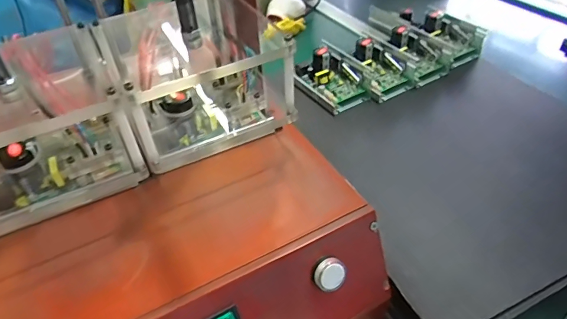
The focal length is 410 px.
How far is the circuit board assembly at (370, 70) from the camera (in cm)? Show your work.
Opposite edges: (325, 39), (381, 103)
Real span ≈ 14.0 cm
Span in the image = √((381 - 325)² + (103 - 39)²) = 85 px
Distance = focal length × real span / span in the image = 410 × 14.0 / 85 = 67.5 cm
